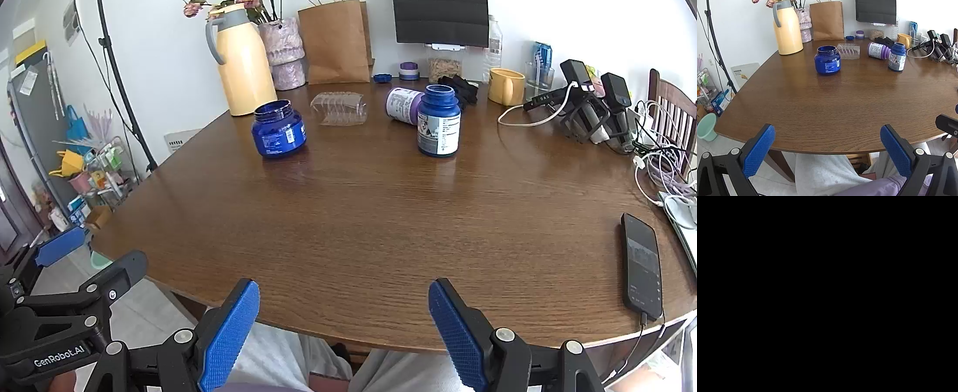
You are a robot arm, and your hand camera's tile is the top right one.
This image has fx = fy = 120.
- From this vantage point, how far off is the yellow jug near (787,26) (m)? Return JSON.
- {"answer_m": 0.539}
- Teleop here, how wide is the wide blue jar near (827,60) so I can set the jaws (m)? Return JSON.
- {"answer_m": 0.086}
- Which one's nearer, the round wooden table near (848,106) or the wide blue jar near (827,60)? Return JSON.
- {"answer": "round wooden table"}
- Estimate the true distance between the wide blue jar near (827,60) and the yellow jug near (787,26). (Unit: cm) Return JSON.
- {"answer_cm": 33.4}
